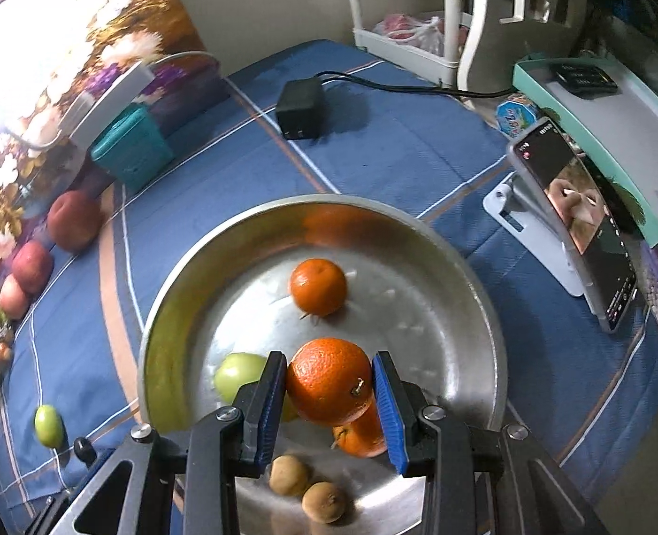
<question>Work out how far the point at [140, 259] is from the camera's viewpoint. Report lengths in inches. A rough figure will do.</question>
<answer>About 9 inches.</answer>
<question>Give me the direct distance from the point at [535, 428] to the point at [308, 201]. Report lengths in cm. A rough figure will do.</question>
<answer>About 22 centimetres.</answer>
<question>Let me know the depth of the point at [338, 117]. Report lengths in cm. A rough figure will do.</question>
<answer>About 27 centimetres.</answer>
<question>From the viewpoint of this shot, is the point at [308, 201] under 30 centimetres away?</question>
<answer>Yes.</answer>
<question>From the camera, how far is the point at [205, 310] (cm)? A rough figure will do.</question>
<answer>About 20 centimetres.</answer>
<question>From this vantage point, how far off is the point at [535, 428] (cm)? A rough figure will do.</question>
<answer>About 13 centimetres.</answer>
